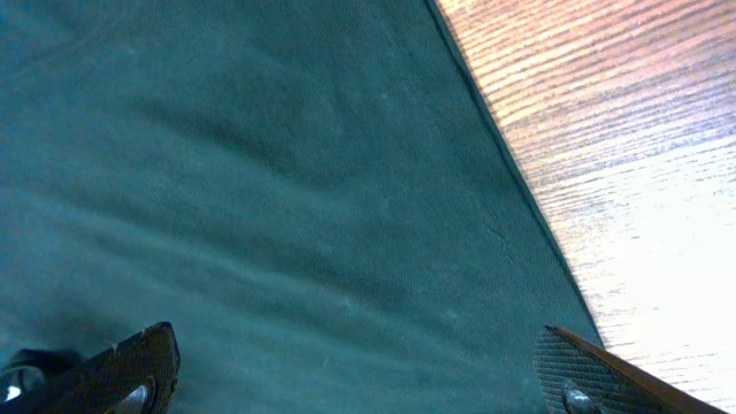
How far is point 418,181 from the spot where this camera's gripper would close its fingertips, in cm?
9.6

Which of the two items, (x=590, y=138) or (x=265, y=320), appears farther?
(x=265, y=320)

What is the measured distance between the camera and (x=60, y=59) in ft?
0.653

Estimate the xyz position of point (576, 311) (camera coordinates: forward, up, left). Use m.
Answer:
(0.178, -0.051, -0.102)

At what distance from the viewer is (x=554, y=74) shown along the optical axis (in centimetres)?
14.7

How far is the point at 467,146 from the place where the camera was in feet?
0.538

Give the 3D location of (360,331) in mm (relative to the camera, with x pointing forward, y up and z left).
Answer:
(212, -72, 2)

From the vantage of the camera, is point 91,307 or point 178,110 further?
point 91,307

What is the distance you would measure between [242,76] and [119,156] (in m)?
0.095

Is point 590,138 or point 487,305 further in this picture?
point 487,305

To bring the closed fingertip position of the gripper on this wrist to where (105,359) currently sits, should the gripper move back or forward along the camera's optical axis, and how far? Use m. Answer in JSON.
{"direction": "back", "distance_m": 0.025}

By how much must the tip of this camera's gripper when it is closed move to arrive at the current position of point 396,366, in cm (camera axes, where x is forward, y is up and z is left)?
(12.0, -5.8, -1.8)

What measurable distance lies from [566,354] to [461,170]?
9.8 centimetres

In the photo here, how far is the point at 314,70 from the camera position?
169 mm

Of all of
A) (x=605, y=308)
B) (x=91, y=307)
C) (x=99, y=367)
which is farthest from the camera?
(x=91, y=307)

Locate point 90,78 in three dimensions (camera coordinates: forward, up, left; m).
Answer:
(0.199, 0.068, 0.148)

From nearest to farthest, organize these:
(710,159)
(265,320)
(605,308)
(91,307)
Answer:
(710,159)
(605,308)
(265,320)
(91,307)

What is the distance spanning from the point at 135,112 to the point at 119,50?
31mm

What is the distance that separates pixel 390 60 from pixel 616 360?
0.436 ft

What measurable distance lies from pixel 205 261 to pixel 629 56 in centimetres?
23.0

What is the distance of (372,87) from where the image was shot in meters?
0.165

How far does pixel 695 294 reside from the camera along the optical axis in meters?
0.162

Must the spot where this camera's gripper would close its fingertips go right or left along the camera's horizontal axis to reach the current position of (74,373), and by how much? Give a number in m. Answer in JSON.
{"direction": "left", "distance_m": 0.051}

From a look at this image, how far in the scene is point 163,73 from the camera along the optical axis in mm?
187

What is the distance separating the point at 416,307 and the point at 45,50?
243 mm

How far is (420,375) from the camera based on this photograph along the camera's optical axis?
0.213 m

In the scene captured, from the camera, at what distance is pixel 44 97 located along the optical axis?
21.0cm
